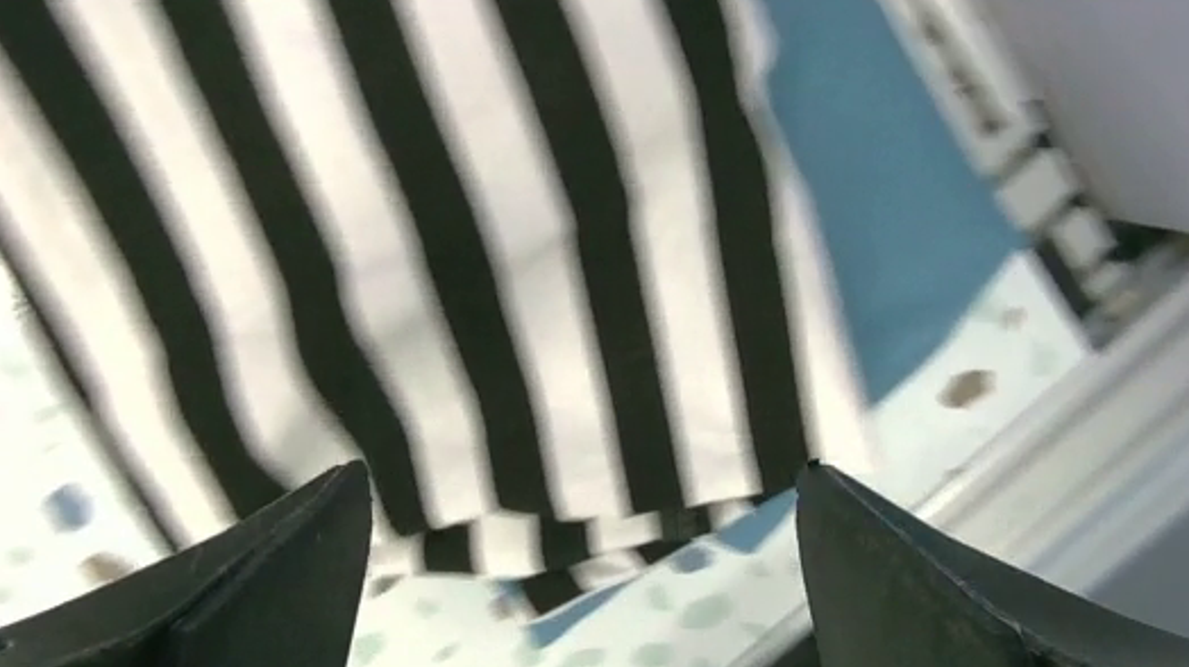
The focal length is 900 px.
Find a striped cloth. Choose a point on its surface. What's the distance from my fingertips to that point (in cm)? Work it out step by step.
Where the fingertips would meet: at (581, 487), depth ≈ 14.9 cm
Striped cloth: at (373, 150), depth ≈ 25.5 cm
Ahead = object depth − fingertip depth = 25.5 − 14.9 = 10.6 cm
Right of the fingertips ≈ -6.1 cm
Down from the fingertips ≈ -8.3 cm
Straight-line distance = √(ahead² + right² + down²) = √(10.6² + (-6.1)² + (-8.3)²) = 14.8 cm
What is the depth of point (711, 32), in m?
0.267
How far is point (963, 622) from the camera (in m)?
0.084
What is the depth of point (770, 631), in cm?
35.7
